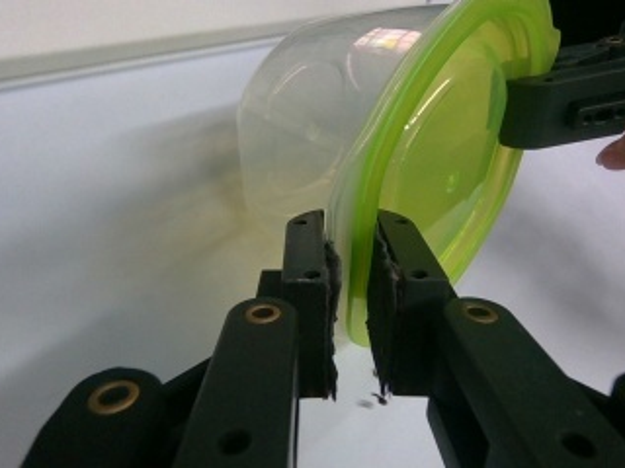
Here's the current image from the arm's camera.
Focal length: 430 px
Distance of the surface at (49, 359) from the lens? (in cm) Digits only. -> 11.4
Please tell me whether the surface at (520, 279) or the surface at (614, 117) is farther from the camera. -> surface at (520, 279)
How much farther off is the surface at (239, 289) than the surface at (8, 361)? (in cm) Digits only. -> 4.1
What's the depth of the surface at (51, 199) in this frame? (in cm) Digits only. -> 13.4
How far does the surface at (520, 279) sit from the surface at (51, 199)? (in cm) Digits only. -> 22.3
Find the distance between the surface at (379, 449) and the camera. (in cm) Digits only. -> 14.6
